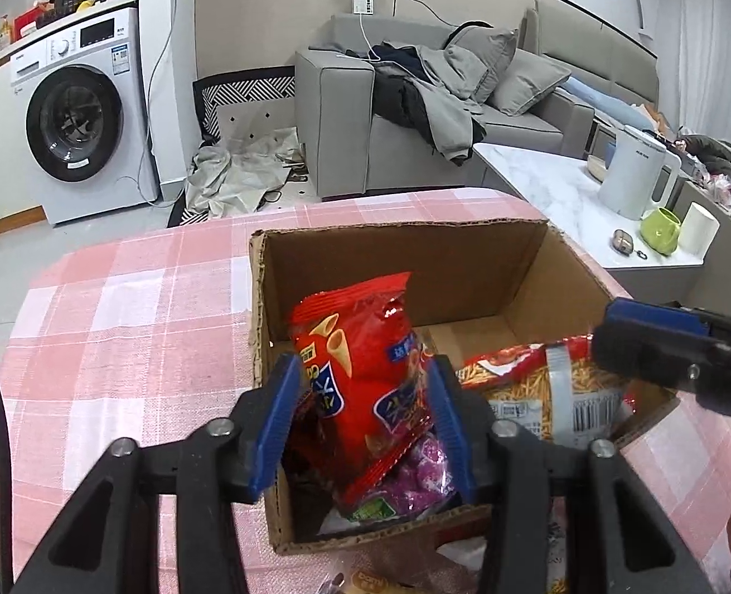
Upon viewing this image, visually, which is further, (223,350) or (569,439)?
(223,350)

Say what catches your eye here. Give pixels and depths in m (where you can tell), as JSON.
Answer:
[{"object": "red cone-snack bag", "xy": [368, 360], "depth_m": 0.150}, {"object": "white kettle", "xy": [635, 169], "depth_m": 0.799}, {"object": "washer", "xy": [83, 119]}, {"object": "open cardboard box", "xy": [401, 252], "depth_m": 0.260}, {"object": "green cup", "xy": [661, 230]}, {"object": "purple packet", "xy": [424, 477]}]

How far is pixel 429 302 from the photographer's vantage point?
30.8cm

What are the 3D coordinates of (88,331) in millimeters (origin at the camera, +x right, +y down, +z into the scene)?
(-320, 46, 300)

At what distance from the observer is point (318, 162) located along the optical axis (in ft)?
5.176

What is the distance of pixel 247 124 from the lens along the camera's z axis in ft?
6.961

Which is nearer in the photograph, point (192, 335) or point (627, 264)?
point (192, 335)

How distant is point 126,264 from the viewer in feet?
1.268

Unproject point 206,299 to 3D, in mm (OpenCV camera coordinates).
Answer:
(-180, 5, 358)

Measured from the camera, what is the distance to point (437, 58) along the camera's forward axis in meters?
1.586

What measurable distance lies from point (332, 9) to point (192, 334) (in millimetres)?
2353

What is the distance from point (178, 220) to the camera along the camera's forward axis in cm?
156.9

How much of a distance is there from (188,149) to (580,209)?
199.7 centimetres

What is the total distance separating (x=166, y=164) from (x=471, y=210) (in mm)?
1760

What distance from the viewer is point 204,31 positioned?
5.095ft

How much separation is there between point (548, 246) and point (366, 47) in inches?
80.78

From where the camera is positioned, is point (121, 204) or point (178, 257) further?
point (121, 204)

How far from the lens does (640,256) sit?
0.733 metres
